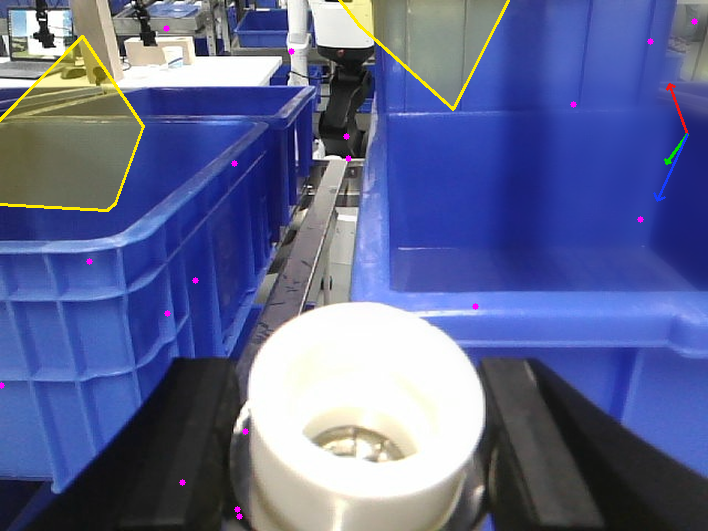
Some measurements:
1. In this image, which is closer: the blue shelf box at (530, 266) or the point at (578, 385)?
point at (578, 385)
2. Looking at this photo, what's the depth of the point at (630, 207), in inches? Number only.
24.2
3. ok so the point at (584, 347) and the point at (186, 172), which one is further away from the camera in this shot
point at (186, 172)
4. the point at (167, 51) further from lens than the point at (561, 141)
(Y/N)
Y
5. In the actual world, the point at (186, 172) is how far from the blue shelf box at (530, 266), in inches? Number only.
16.4
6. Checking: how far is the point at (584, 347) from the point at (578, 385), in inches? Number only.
1.2
